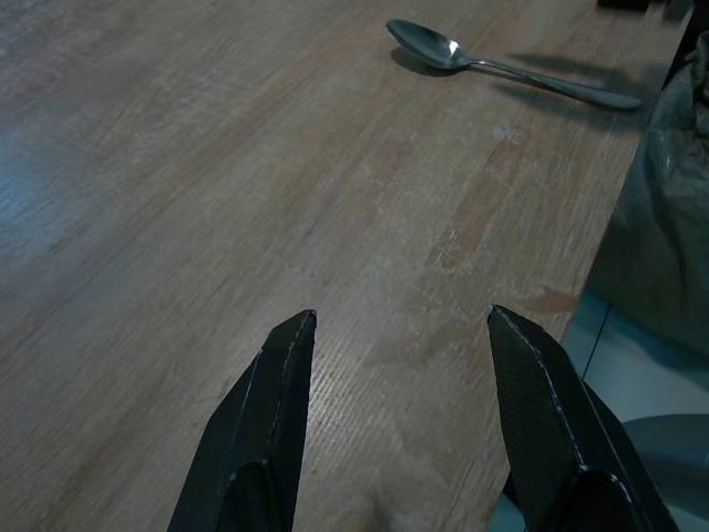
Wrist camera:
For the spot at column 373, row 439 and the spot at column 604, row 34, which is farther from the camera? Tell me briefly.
Probably the spot at column 604, row 34.
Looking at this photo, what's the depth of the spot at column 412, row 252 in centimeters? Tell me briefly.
Looks like 25.6cm.
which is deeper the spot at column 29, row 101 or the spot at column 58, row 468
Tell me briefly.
My answer is the spot at column 29, row 101.
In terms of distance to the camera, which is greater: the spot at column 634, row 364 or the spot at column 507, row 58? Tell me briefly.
That's the spot at column 634, row 364.
